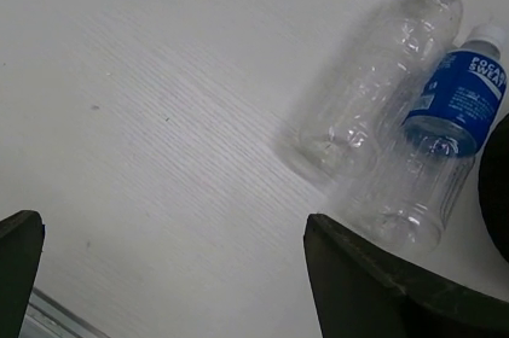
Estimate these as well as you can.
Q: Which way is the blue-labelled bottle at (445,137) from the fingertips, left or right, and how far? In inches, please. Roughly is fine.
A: Right: 8 in
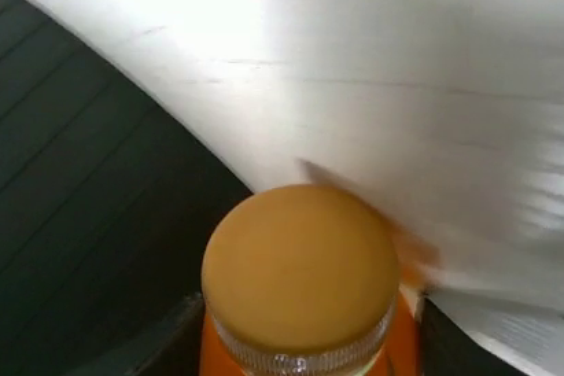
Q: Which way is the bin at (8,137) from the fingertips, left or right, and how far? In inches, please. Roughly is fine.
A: Left: 3 in
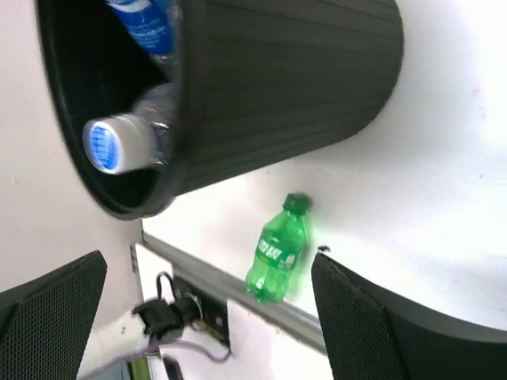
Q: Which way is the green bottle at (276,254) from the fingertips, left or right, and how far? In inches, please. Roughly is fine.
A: Right: 3 in
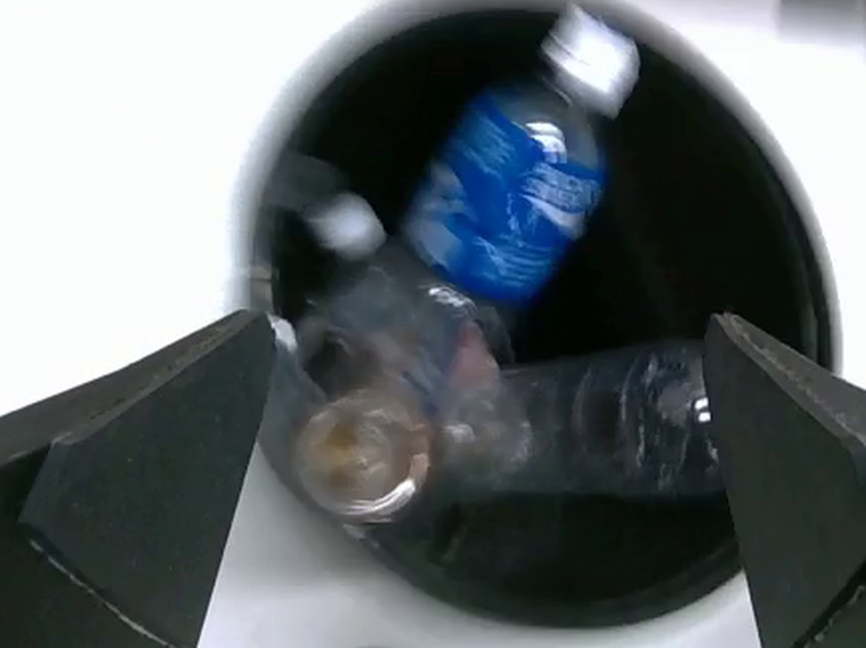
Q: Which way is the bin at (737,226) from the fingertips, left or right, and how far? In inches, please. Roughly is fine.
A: Right: 4 in
